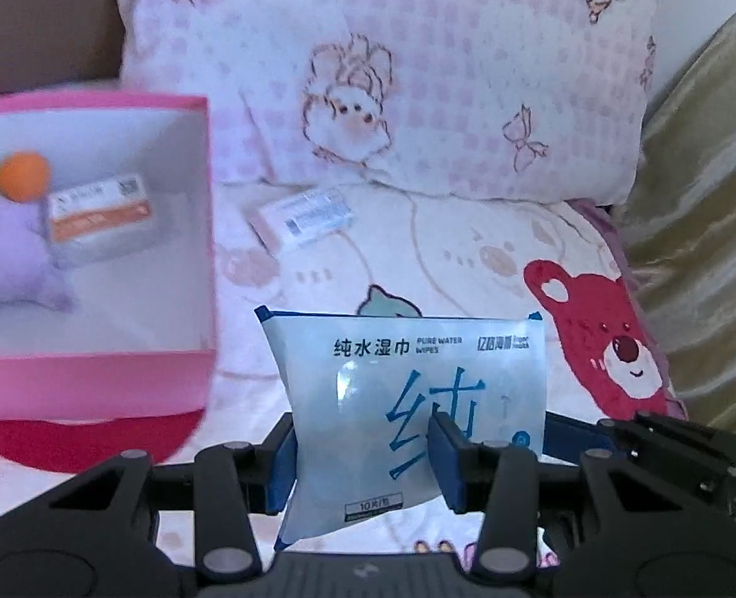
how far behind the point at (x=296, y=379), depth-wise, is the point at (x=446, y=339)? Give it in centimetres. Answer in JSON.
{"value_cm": 2.3}

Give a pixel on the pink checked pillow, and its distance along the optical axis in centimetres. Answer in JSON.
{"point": [421, 52], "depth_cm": 41.2}

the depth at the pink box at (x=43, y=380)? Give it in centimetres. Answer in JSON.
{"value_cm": 20.4}

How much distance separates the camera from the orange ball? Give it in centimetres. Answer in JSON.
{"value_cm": 28.4}

